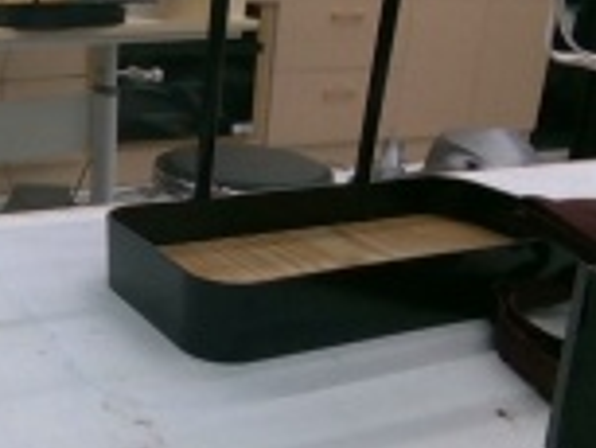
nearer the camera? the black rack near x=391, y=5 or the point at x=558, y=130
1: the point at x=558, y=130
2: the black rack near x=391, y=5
2
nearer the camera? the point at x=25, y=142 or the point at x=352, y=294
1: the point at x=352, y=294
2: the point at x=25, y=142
1
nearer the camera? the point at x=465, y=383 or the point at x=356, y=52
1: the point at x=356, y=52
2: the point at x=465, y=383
2
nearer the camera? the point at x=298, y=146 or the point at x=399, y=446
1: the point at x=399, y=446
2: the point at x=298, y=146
1
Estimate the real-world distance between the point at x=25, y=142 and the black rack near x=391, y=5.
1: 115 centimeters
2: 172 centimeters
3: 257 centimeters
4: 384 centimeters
2
